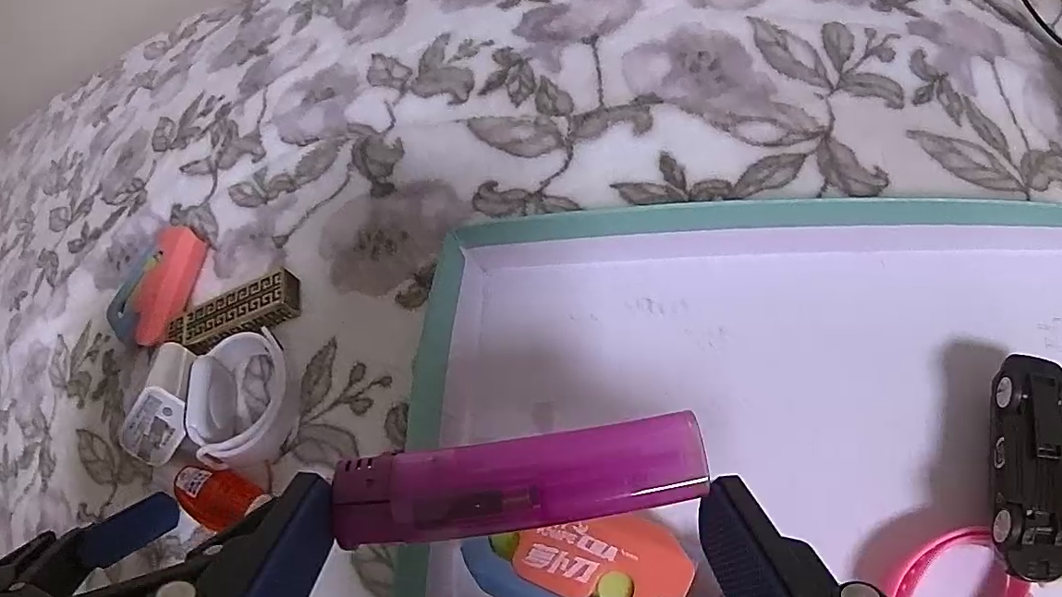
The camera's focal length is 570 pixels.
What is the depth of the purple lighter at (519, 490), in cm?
12.0
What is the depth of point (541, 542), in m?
0.16
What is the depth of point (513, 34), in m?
0.28
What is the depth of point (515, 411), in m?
0.20
